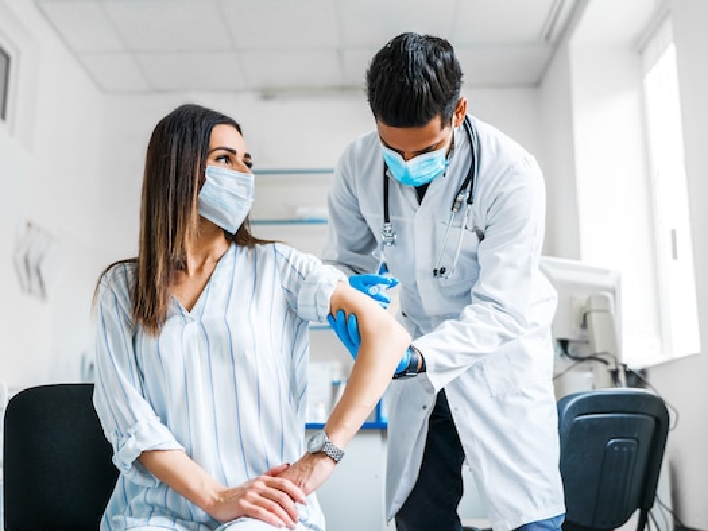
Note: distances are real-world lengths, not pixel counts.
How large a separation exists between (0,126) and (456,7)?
217 centimetres

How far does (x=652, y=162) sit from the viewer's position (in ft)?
12.4

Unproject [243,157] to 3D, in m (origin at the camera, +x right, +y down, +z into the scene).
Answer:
(-0.20, -0.19, 1.41)

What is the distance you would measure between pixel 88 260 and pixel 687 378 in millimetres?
3161

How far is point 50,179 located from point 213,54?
1084 mm

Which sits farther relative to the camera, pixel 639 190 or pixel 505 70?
pixel 505 70

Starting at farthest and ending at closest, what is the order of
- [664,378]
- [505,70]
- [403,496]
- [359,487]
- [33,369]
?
[505,70] → [33,369] → [664,378] → [359,487] → [403,496]

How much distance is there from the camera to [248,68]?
14.4 feet

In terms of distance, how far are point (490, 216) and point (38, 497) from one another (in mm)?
1025

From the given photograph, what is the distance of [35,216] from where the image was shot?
3725mm

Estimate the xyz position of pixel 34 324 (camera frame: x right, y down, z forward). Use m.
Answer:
(-1.51, 0.28, 3.71)

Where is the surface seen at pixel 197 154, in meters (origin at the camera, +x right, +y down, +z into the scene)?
(-0.27, -0.19, 1.35)

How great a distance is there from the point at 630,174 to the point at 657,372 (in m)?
1.14

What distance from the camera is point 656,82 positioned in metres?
3.78

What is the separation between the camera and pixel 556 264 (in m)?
2.74

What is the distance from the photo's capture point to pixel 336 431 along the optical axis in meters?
1.15

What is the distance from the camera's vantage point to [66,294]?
13.4 feet

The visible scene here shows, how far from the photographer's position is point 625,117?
3.90m

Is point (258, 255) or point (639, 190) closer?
point (258, 255)

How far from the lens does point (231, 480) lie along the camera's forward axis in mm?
1171

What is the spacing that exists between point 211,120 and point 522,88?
12.0 ft

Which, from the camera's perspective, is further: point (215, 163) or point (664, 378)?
point (664, 378)

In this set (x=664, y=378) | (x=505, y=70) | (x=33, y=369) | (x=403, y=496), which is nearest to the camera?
(x=403, y=496)
